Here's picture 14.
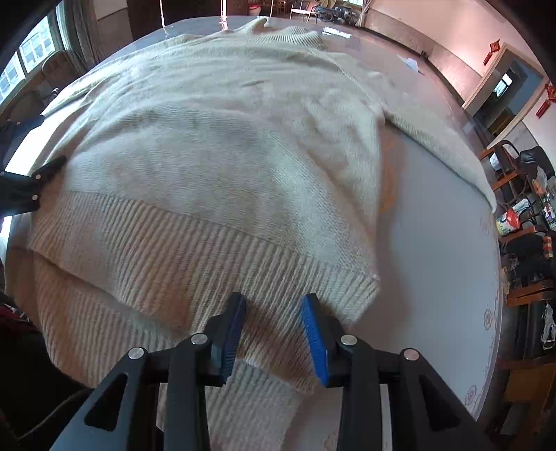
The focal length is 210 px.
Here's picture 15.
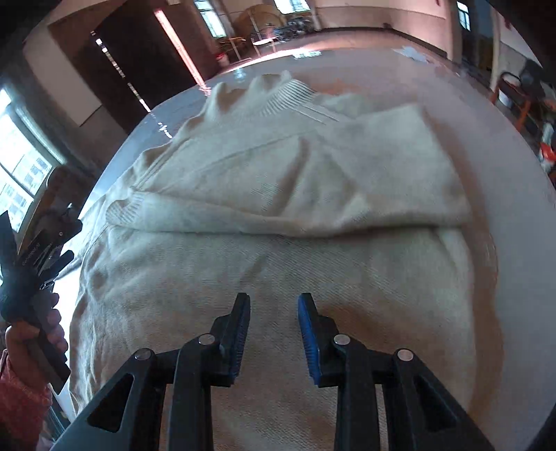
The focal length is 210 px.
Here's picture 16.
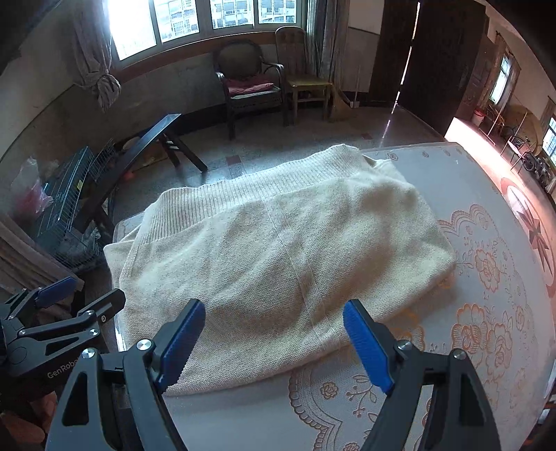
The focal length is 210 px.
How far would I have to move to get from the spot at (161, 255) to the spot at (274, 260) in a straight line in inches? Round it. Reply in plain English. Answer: 6 inches
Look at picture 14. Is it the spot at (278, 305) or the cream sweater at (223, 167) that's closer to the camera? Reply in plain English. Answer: The spot at (278, 305) is closest.
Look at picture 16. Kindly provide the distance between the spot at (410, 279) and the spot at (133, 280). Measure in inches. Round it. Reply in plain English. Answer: Around 15 inches, point to point.
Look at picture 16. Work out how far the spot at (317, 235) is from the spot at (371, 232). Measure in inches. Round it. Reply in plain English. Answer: Roughly 3 inches.
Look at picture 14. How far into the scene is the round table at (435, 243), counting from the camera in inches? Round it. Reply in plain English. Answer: Maybe 6 inches.
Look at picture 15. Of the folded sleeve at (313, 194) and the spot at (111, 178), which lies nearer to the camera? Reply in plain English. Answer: The folded sleeve at (313, 194) is nearer the lens.
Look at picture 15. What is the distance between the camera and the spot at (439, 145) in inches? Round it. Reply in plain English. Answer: Estimated at 5 inches.
